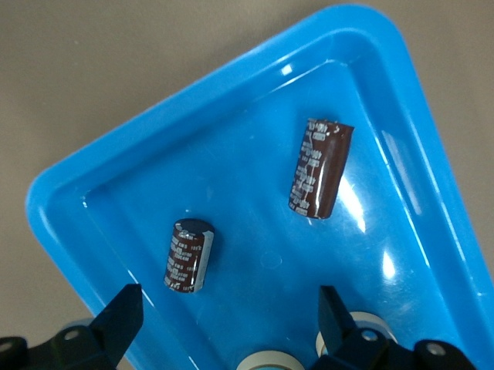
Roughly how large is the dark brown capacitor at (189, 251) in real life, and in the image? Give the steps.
Actual span ~ 5.1 cm
Edge pixels: (182, 291), (195, 219)
Span in pixels = sqrt((195 - 182)**2 + (291 - 219)**2) = 73 px
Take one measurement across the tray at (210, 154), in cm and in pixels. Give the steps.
Actual span ~ 26.3 cm
Edge pixels: (87, 305), (451, 172)
Span in pixels = sqrt((451 - 87)**2 + (305 - 172)**2) = 388 px
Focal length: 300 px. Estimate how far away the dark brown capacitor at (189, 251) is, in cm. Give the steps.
Distance = focal length * actual span / span in pixels = 300 * 5.1 / 73 = 21.0 cm
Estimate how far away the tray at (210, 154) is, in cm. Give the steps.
Distance = focal length * actual span / span in pixels = 300 * 26.3 / 388 = 20.3 cm
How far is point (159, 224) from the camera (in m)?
0.229
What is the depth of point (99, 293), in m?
0.220
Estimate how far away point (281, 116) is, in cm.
20.3
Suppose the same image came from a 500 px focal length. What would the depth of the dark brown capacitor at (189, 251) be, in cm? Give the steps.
Distance = focal length * actual span / span in pixels = 500 * 5.1 / 73 = 34.9 cm
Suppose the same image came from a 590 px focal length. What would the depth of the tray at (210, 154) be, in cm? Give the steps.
Distance = focal length * actual span / span in pixels = 590 * 26.3 / 388 = 40.0 cm
